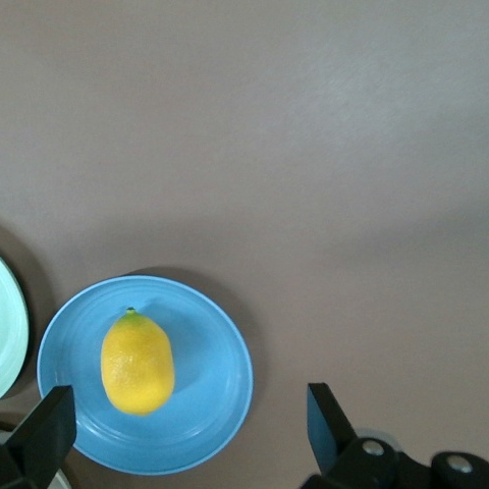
Input: What lateral offset do the fingertips have to make up to be aligned with the lemon?
A: left 5.1cm
B: right 5.1cm
Output: A
Input: Compute the distance along the gripper's forward axis from the finger tips to the lemon.
A: 3.8cm
B: 2.0cm
C: 7.3cm
D: 14.0cm
Output: D
Input: Find: distance between gripper tips and the blue plate at pixel 169,440.
A: 24.7cm
B: 5.5cm
C: 11.6cm
D: 52.5cm
Output: A
